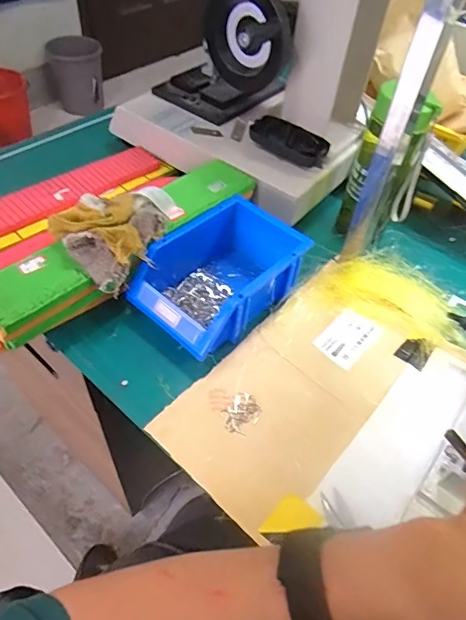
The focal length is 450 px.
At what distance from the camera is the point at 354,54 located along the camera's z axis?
21.63 inches

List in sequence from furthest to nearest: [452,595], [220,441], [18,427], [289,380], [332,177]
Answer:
1. [18,427]
2. [332,177]
3. [289,380]
4. [220,441]
5. [452,595]

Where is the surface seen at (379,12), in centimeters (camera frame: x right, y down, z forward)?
(17.7, -35.9, 54.3)

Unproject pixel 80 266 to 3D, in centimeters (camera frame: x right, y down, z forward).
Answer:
(-15.4, -4.4, 45.5)

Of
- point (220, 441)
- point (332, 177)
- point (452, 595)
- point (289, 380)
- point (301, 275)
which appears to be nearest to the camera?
point (452, 595)

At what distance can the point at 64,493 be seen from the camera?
108.5 centimetres

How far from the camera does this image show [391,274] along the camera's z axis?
1.820 feet

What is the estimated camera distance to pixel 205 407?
0.44 metres

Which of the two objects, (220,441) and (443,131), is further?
(443,131)

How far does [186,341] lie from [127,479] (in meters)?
0.75

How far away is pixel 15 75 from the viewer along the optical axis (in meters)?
2.10

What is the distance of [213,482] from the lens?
0.41 meters

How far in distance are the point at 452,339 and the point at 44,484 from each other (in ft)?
3.32

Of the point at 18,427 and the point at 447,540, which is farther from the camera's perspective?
the point at 18,427

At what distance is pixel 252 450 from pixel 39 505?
90.0cm

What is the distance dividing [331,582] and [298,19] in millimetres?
578

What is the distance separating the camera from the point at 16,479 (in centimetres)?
113.3

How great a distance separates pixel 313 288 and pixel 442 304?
155 millimetres

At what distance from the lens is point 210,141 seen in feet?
2.17

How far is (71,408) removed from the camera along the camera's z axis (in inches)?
48.89

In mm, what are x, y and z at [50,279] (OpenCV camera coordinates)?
(-182, -30, 451)

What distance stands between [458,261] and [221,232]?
328 millimetres

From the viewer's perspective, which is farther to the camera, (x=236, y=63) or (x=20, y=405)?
(x=20, y=405)
